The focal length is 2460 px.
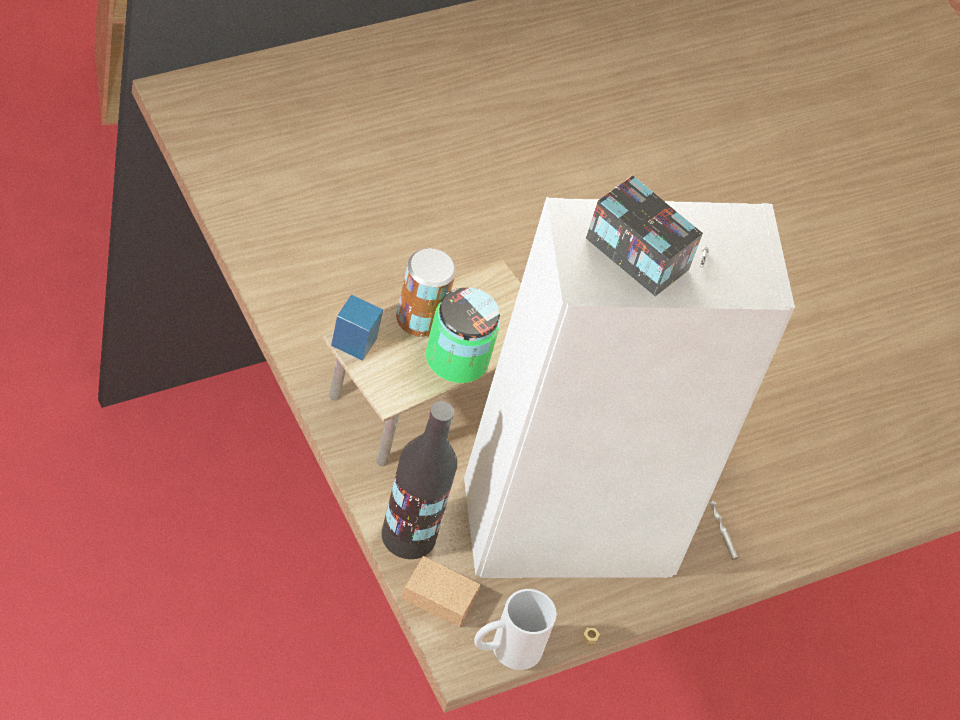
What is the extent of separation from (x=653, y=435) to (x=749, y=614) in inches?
55.39

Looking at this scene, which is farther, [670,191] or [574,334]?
[670,191]

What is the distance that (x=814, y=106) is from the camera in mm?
3980

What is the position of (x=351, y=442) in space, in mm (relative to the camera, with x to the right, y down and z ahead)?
(-180, 115, 3444)

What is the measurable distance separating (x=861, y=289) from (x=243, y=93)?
0.996 metres

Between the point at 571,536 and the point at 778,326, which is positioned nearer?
the point at 778,326

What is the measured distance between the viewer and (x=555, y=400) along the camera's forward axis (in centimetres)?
301.6

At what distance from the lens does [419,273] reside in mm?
3298

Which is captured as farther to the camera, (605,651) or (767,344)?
(605,651)

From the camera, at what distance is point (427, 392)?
3.336 metres

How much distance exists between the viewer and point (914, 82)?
4050 millimetres

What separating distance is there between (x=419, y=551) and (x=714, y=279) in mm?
654

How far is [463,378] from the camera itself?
3339 mm

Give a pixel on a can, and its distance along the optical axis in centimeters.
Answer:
(424,290), 330.1 centimeters

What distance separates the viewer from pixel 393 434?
3369 millimetres

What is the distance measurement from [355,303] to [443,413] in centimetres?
26.7

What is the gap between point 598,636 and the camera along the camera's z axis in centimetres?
331.3

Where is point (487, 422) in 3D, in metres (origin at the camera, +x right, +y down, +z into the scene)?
(0.010, 0.083, 3.283)
